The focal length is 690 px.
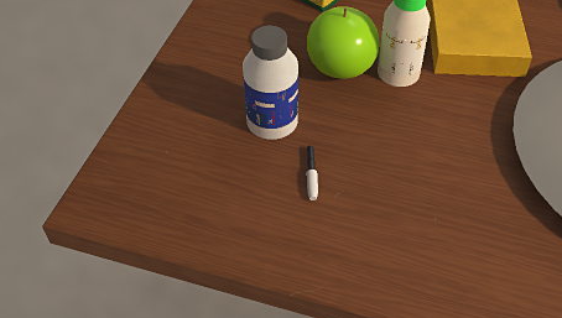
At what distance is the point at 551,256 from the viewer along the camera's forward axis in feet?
1.849

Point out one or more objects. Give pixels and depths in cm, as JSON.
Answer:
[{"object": "bottle", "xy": [404, 35], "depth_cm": 63.5}, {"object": "plug", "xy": [312, 175], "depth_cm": 60.9}]

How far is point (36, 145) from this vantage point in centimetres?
146.7

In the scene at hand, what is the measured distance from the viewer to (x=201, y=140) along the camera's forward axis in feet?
2.127

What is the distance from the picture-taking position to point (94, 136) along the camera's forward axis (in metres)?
1.479

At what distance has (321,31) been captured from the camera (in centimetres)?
65.5

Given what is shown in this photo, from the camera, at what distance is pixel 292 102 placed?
622 mm

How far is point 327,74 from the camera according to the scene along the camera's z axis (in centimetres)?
68.1

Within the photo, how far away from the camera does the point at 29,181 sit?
1.409 meters
